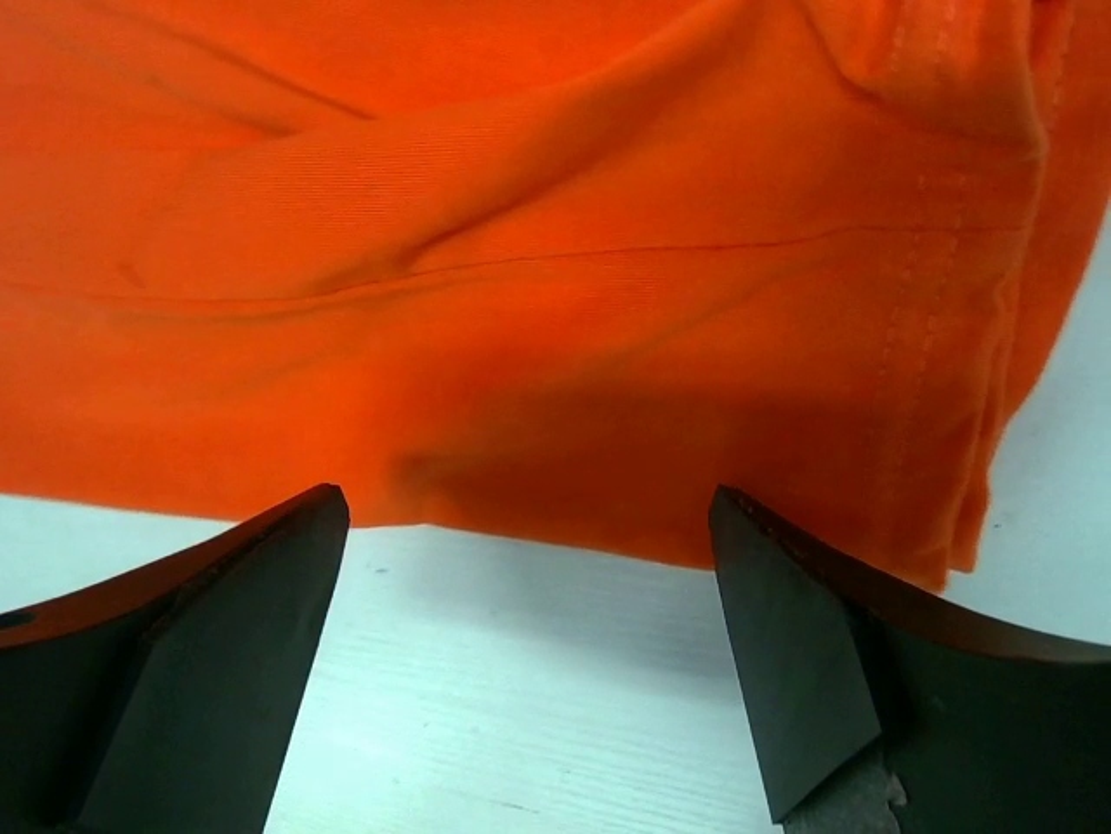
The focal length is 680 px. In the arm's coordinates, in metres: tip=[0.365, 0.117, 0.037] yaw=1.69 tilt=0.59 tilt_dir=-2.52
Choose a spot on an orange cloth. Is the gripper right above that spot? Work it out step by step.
Orange cloth: pixel (533, 270)
Where the gripper would land: (558, 461)
Offset right in the picture ≈ -0.007 m
Offset up in the picture ≈ 0.046 m
Picture right, in the arm's axes = (cos(yaw), sin(yaw)) = (cos(1.69), sin(1.69)) = (-0.119, 0.993)
Picture up, in the arm's axes = (-sin(yaw), cos(yaw)) = (-0.993, -0.119)
Move = offset right × picture right + offset up × picture up = -0.007 × (-0.119, 0.993) + 0.046 × (-0.993, -0.119) = (-0.045, -0.012) m
Goal = tip + move = (0.365, 0.117) + (-0.045, -0.012) = (0.320, 0.105) m
Distance to move = √((-0.045)² + (-0.012)²) = 0.047 m
Lined up (within 0.02 m)? 0.047 ≥ 0.02, so no
